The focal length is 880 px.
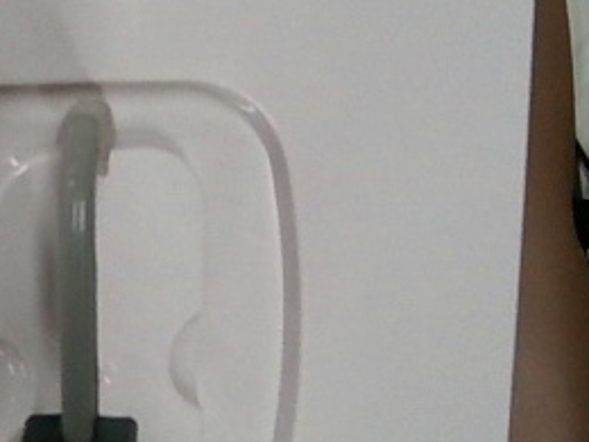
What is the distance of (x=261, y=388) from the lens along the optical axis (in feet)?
0.734

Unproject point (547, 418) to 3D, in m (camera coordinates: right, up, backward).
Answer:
(0.165, -0.131, -0.635)

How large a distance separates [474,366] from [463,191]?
4.7 centimetres

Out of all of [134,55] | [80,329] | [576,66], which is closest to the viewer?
[80,329]

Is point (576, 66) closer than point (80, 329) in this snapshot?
No

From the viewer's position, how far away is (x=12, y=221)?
0.188m

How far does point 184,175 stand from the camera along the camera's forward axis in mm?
207

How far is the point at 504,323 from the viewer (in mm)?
247

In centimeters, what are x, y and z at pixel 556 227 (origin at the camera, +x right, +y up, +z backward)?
(16.9, -0.3, -62.2)

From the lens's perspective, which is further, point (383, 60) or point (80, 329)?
point (383, 60)

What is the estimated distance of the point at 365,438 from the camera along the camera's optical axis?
0.238m

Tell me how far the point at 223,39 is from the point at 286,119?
0.081 ft

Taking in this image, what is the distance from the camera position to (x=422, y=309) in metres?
0.237

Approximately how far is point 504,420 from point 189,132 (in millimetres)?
119

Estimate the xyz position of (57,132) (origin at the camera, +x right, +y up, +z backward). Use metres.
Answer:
(-0.053, 0.020, -0.189)

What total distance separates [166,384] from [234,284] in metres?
0.029

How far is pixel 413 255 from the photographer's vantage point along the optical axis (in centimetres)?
23.3

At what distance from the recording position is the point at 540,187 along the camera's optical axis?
2.016ft

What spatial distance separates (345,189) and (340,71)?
0.095 ft

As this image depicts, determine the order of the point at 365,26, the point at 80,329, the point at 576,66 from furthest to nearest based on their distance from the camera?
the point at 576,66 → the point at 365,26 → the point at 80,329

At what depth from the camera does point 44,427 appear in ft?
0.499

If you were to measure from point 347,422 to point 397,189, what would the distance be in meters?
0.061

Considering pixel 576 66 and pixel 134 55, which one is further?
pixel 576 66
